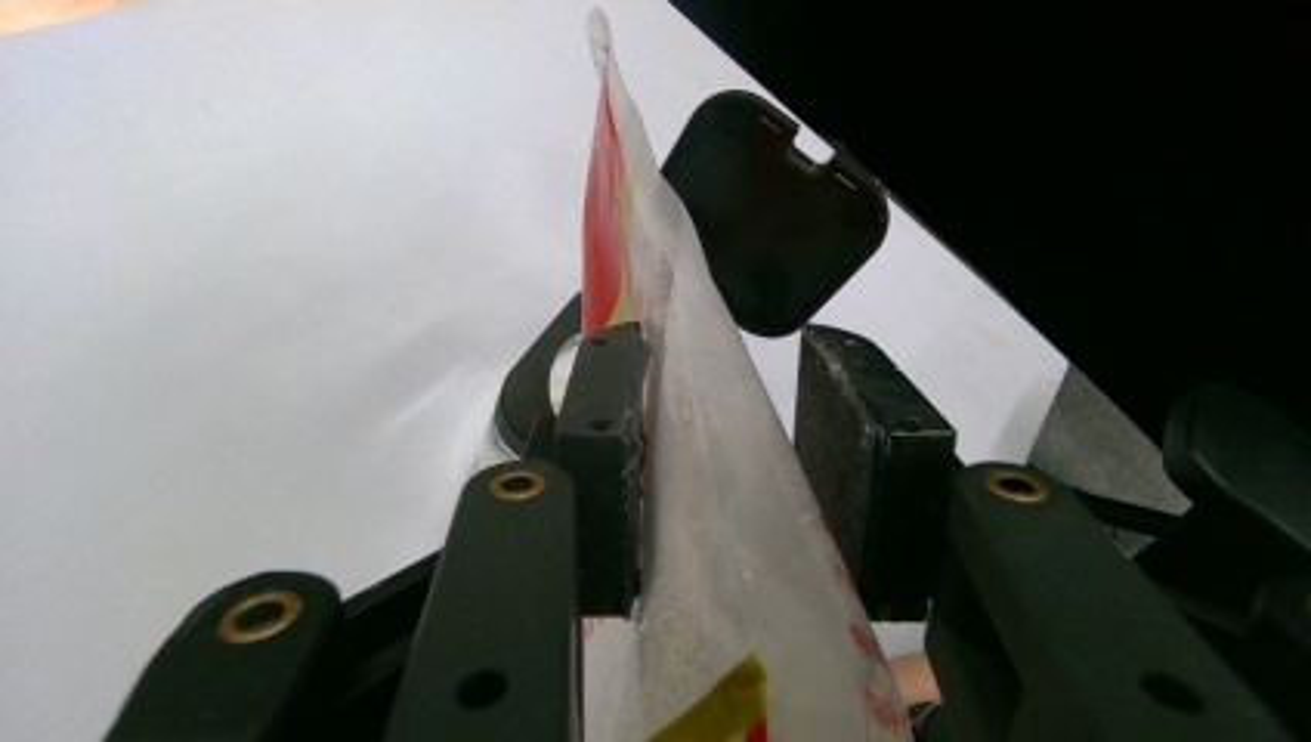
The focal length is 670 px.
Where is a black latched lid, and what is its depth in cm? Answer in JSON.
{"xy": [790, 211], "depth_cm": 21.7}
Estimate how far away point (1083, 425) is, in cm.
139.7
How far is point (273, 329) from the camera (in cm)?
27.9
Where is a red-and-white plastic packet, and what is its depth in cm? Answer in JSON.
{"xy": [740, 548], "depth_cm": 7.5}
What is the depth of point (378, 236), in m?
0.316
